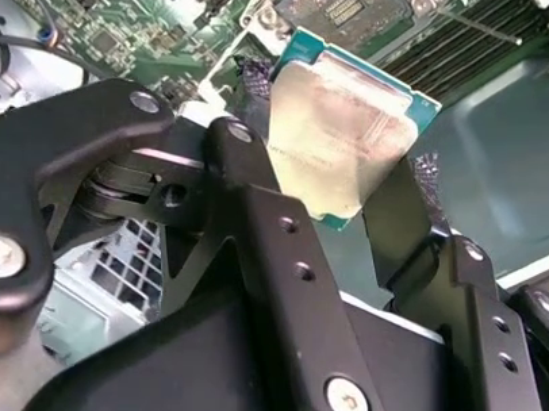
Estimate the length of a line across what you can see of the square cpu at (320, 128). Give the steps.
Physical size ≈ 4.0 cm
Opposite edges: (269, 99), (390, 168)
Size in the image = √((390 − 269)² + (168 − 99)²) = 139 px
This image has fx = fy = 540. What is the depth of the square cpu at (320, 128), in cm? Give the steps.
Depth = focal length × physical size ÷ size in the image = 540 × 4.0 ÷ 139 = 15.5 cm
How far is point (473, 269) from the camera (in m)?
0.114
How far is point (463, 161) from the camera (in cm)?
29.3
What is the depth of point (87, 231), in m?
0.097
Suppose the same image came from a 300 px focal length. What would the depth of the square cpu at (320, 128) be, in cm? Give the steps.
Depth = focal length × physical size ÷ size in the image = 300 × 4.0 ÷ 139 = 8.6 cm
